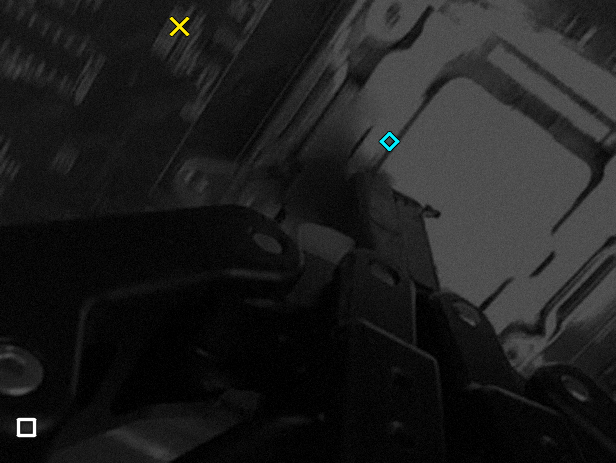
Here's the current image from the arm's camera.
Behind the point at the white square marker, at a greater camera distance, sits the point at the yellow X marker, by 0.087 m.
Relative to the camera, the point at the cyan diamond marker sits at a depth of 0.156 m.
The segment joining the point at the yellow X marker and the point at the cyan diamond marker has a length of 0.047 m.
